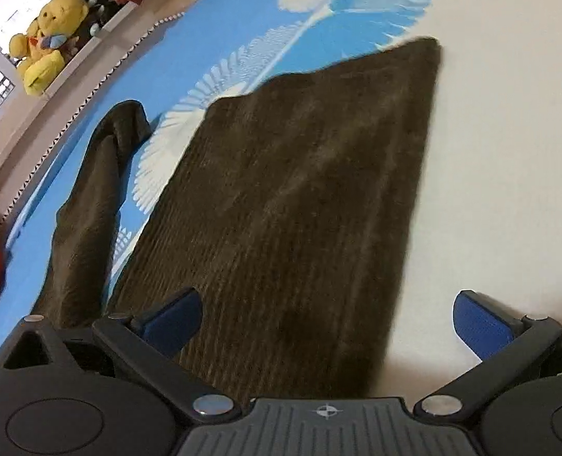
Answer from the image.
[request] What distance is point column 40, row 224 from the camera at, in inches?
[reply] about 24.7 in
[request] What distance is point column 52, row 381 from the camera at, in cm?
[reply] about 6.0 cm
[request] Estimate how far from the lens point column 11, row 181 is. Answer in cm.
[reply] about 99.0 cm
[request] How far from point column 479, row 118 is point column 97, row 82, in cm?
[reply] about 121.9 cm
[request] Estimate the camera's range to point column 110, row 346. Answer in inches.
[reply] about 3.1 in
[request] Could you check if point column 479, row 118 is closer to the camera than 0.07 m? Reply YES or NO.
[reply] NO
